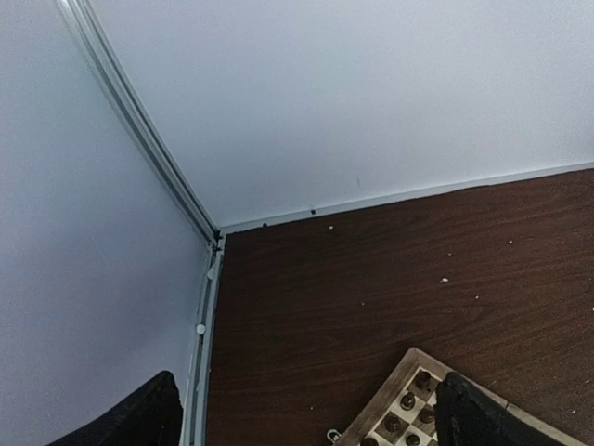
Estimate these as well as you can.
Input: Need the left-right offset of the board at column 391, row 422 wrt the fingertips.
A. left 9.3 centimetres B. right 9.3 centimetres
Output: B
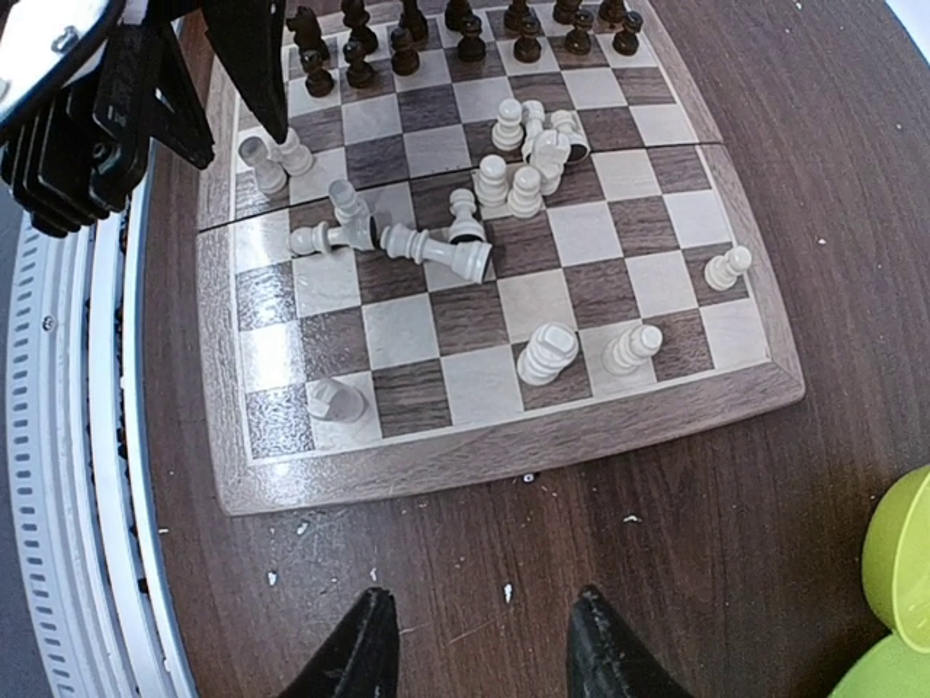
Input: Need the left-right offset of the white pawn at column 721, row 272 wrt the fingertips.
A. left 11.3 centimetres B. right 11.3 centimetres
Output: B
